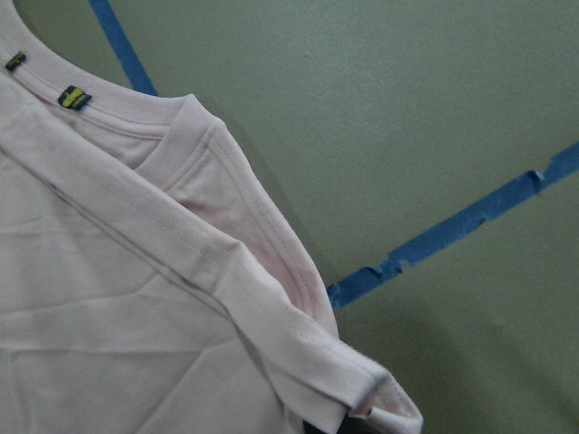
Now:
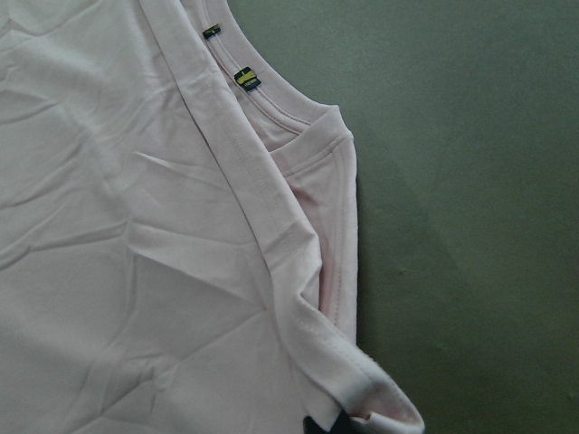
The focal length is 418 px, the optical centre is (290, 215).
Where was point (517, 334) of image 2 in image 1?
out of view
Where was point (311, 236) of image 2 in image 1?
moved
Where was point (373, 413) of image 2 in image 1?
moved
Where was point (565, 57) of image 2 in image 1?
out of view
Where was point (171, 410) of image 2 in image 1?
out of view
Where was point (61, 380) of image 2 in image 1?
out of view
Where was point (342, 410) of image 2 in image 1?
moved
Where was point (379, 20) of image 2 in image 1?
out of view
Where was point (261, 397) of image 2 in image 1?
out of view
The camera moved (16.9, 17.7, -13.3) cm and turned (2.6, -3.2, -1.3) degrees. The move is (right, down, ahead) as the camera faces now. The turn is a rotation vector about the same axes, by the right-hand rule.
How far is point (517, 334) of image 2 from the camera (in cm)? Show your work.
Same point in image 1: out of view, so can't triangulate
Estimated depth ≈ 19.6 cm
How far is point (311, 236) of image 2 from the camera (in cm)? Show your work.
Same point in image 1: it moved, so can't triangulate
Estimated depth ≈ 21.0 cm
